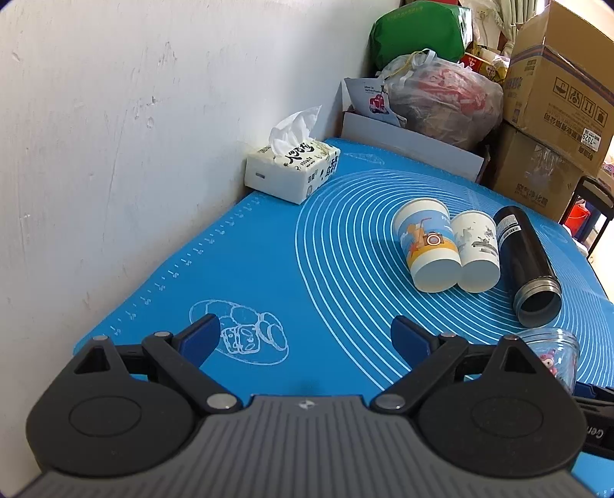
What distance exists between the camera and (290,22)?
304 mm

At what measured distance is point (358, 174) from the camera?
0.481 metres

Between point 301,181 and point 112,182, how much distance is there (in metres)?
0.218

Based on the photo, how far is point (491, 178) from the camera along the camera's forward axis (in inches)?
25.44

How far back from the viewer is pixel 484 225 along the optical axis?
27.7cm

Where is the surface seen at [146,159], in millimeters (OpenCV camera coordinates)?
(-137, -79, 209)

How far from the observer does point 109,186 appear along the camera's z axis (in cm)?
18.1

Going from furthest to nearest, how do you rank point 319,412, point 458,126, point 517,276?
point 458,126 > point 517,276 > point 319,412

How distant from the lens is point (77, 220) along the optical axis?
161 mm

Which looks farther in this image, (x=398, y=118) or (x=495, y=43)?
(x=495, y=43)

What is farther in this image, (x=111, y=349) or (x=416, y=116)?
(x=416, y=116)

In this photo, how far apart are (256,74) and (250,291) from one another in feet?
0.848

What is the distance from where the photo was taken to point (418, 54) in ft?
1.891

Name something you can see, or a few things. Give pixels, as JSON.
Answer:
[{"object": "cup", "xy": [557, 354]}]

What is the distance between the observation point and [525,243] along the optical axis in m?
0.273

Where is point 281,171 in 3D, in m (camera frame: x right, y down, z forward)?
(-0.032, -0.099, 0.345)

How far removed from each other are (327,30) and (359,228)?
0.386m

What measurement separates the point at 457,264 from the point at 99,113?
1.051ft
